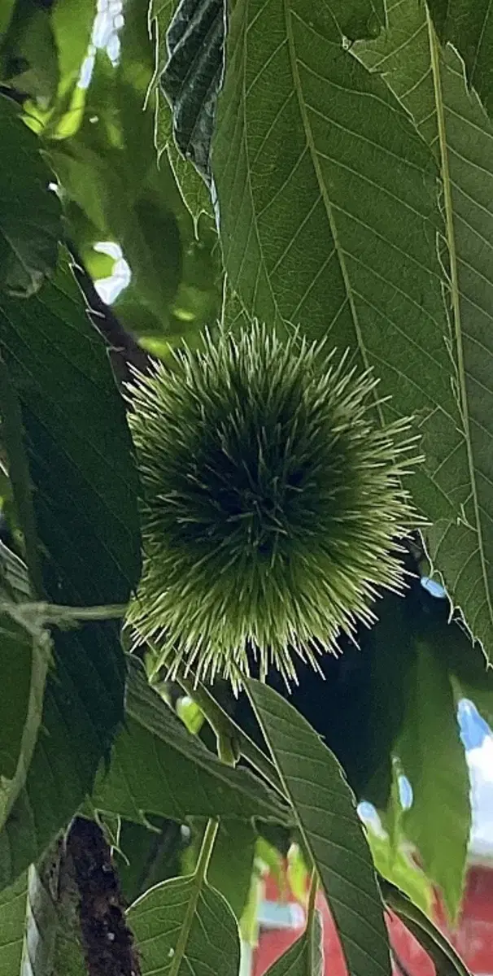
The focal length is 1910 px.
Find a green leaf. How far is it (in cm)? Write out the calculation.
Position in the image: (436, 774)
Edges: (423, 635), (452, 918)
Span in the image = sqrt((452 - 423)**2 + (918 - 635)**2) = 284 px
Real span ~ 7.6 cm
Distance from the camera = focal length * real span / span in the image = 1910 * 7.6 / 284 = 51.1 cm
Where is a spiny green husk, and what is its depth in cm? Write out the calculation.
Position in the image: (263, 504)
Edges: (237, 683), (275, 337)
Span in the image = sqrt((275 - 237)**2 + (683 - 337)**2) = 348 px
Real span ~ 6.2 cm
Distance from the camera = focal length * real span / span in the image = 1910 * 6.2 / 348 = 34.0 cm
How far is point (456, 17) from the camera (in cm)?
35.2
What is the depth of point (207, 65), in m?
0.340
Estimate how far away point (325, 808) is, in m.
0.365
